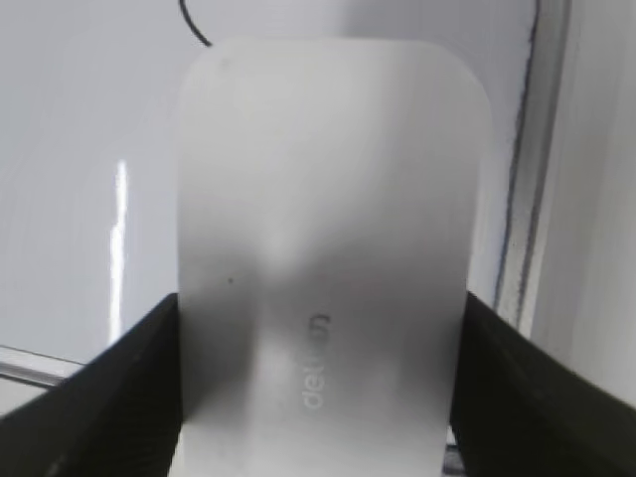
Query: So how far away from us is pixel (x=396, y=219) in this picture?
Result: About 10.0 centimetres.
Query: If you measured from the camera, would pixel (x=559, y=422) or pixel (x=249, y=133) be closer?
Result: Pretty sure it's pixel (x=559, y=422).
Query: Give me the depth of pixel (x=275, y=372).
Result: Close to 10.6 centimetres.
Query: How far does the camera sit from pixel (x=369, y=219)?
Result: It's 10.0 centimetres away.
Query: How far apart, point to point, are pixel (x=249, y=133) and pixel (x=275, y=372)?
Result: Somewhere around 5.1 centimetres.
Query: Find the depth of pixel (x=16, y=178).
Result: 28.1 centimetres.
Query: What's the z-distance of pixel (x=222, y=99) from the camera?
Result: Depth: 9.7 centimetres.
